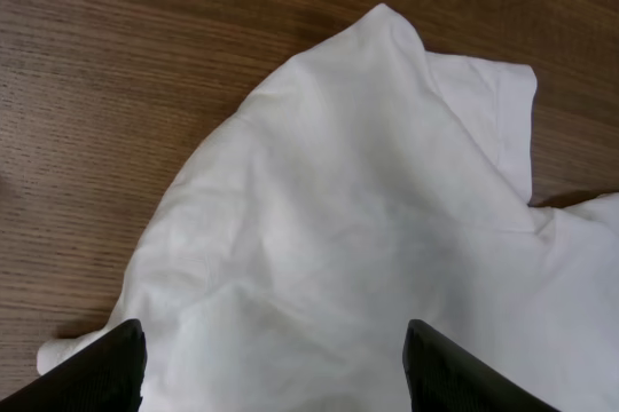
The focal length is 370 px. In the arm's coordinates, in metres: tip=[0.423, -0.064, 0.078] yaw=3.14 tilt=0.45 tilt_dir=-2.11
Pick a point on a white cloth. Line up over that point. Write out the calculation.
White cloth: pixel (344, 223)
Where the gripper would land: (233, 264)
Error right in the image ≈ 0.059 m
Error up in the image ≈ 0.018 m
Image right, in the arm's axes = (cos(yaw), sin(yaw)) = (cos(3.14), sin(3.14)) = (-1.000, 0.002)
Image up, in the arm's axes = (-sin(yaw), cos(yaw)) = (-0.002, -1.000)
Move = error right × image right + error up × image up = 0.059 × (-1.000, 0.002) + 0.018 × (-0.002, -1.000) = (-0.059, -0.018) m
Goal = tip + move = (0.423, -0.064) + (-0.059, -0.018) = (0.364, -0.082) m
Distance to move = √((-0.059)² + (-0.018)²) = 0.062 m
Lined up already (within 0.02 m)? 0.062 ≥ 0.02, so no
